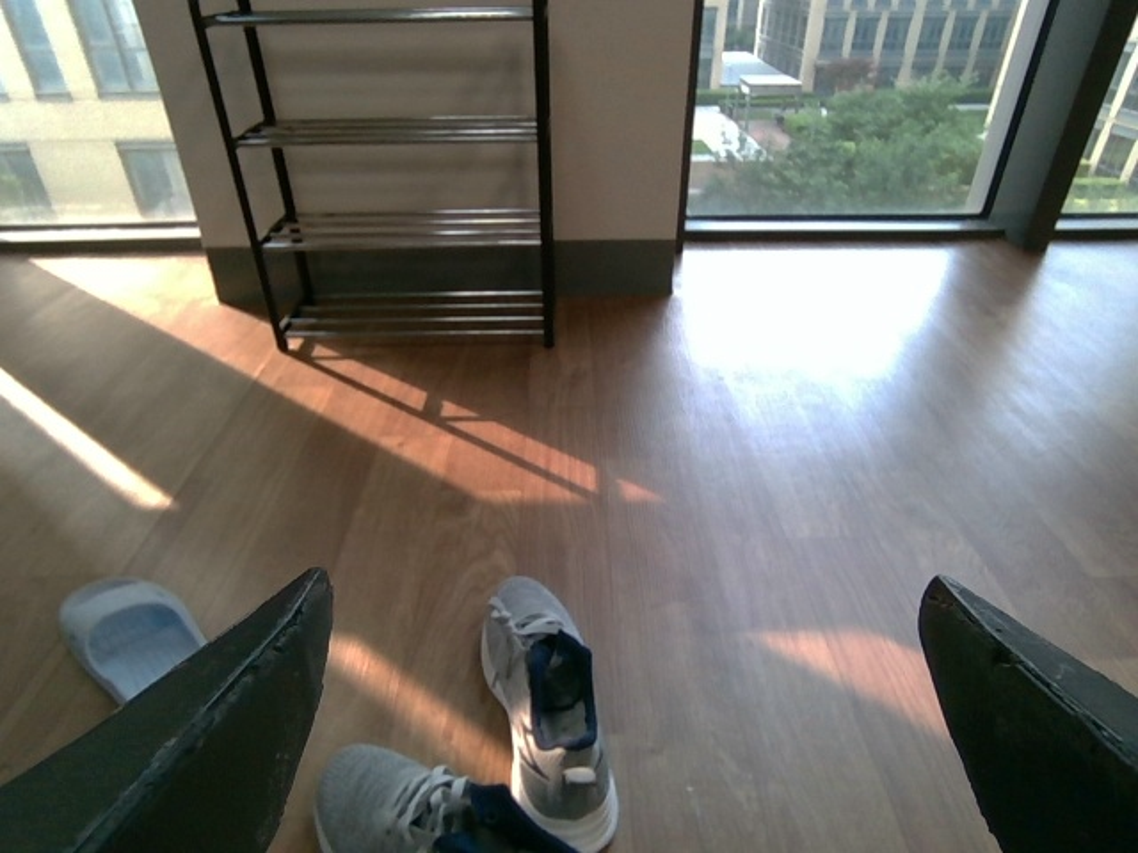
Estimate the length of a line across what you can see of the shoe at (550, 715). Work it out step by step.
True span: about 6.6 cm
Endpoints: (511, 722), (595, 707)
Span in pixels = sqrt((595 - 511)^2 + (722 - 707)^2) = 85 px
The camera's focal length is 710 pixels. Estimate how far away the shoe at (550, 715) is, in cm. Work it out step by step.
Depth = focal length * true span / span in pixels = 710 * 6.6 / 85 = 55.1 cm
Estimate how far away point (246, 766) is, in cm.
7.8
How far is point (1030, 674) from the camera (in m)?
0.078
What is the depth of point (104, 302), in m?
1.395
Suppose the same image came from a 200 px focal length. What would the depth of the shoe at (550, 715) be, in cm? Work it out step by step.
Depth = focal length * true span / span in pixels = 200 * 6.6 / 85 = 15.5 cm
